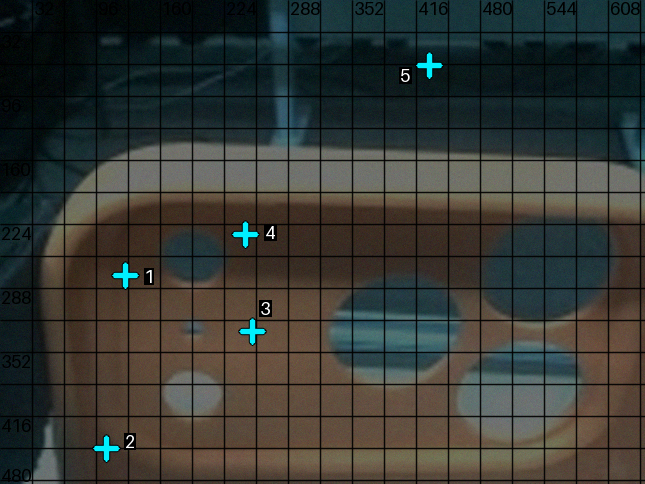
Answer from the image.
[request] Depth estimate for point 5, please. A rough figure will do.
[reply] approximately 209 cm
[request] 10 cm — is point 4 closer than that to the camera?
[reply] yes
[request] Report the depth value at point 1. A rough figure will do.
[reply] approximately 9 cm
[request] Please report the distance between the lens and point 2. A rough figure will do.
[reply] approximately 9 cm
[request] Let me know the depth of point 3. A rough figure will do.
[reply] approximately 9 cm
